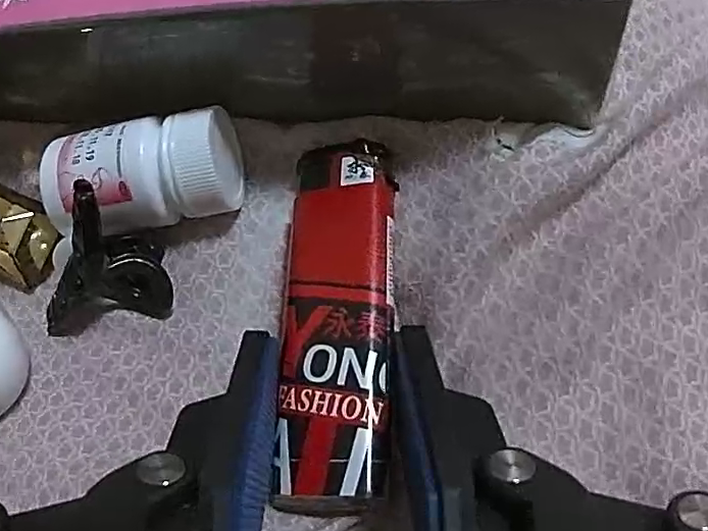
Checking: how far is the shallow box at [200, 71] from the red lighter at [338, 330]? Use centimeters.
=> ~6.8 centimetres
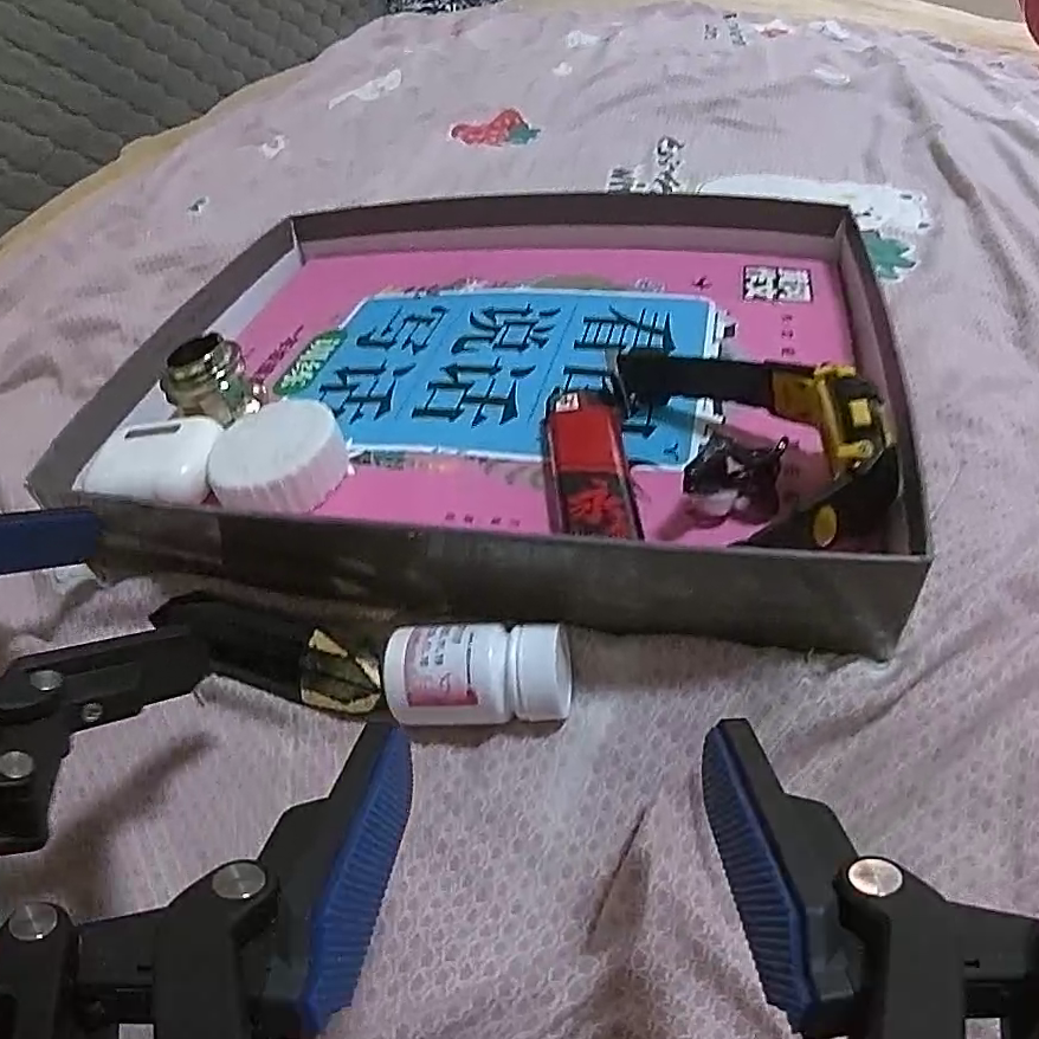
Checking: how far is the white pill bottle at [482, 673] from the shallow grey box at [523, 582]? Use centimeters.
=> ~2.6 centimetres
